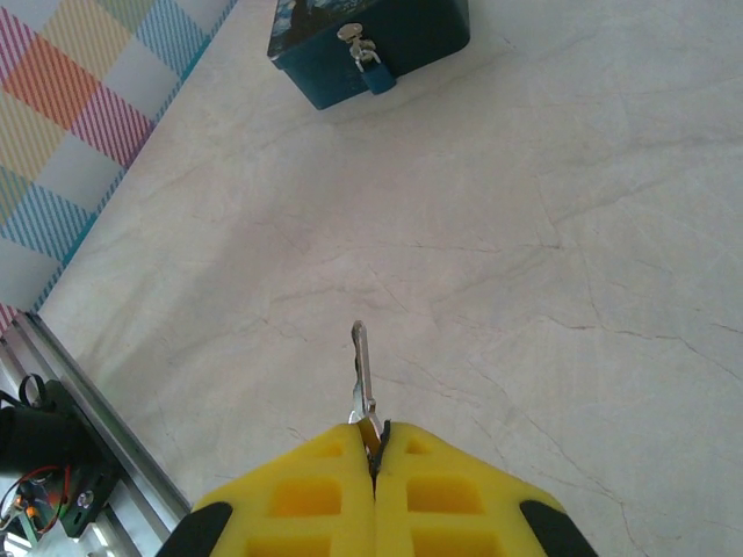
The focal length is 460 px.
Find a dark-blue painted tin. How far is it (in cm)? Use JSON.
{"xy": [395, 35], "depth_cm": 38.9}
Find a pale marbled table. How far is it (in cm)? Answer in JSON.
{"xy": [557, 233], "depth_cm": 28.6}
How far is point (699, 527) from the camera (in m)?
0.197
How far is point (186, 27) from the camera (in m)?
0.732
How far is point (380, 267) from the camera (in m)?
0.348
